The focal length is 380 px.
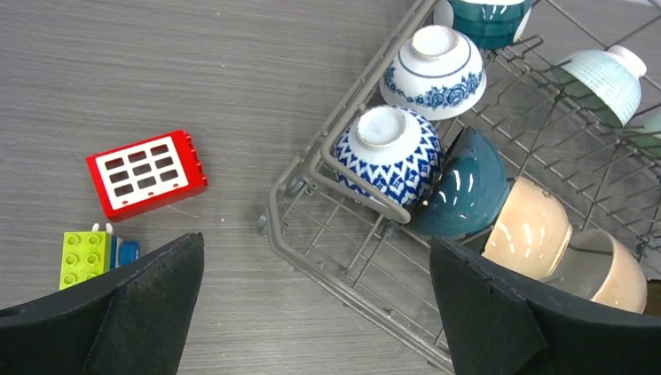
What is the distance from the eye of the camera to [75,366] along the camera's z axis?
2.72 inches

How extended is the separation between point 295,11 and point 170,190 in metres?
0.289

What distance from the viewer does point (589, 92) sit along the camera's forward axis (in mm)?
443

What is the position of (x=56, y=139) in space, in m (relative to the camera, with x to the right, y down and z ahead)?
(-0.286, -0.050, 0.390)

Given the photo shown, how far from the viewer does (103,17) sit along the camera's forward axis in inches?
17.21

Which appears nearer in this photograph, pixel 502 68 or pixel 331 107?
pixel 331 107

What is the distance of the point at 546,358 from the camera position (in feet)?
0.238

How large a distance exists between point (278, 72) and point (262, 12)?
0.281 feet

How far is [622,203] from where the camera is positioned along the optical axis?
0.563 meters

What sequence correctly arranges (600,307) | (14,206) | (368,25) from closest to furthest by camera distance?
(600,307) → (14,206) → (368,25)

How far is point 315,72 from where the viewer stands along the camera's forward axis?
1.603 feet

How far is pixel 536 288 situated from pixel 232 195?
36.6cm

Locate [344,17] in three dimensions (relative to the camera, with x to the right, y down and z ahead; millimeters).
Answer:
(19, -229, 522)

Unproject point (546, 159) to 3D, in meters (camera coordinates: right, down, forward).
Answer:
(0.307, -0.039, 0.548)

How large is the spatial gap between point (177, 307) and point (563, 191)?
565mm

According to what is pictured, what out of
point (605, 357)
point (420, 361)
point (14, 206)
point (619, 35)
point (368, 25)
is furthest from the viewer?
point (619, 35)

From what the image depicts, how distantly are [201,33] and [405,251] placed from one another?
14.16 inches

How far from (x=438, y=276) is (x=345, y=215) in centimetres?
31.3

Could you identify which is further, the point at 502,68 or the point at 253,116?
the point at 502,68

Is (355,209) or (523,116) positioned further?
(523,116)

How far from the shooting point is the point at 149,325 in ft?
0.326

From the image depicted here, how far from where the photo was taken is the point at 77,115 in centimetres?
40.2

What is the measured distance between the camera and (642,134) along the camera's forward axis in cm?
47.4
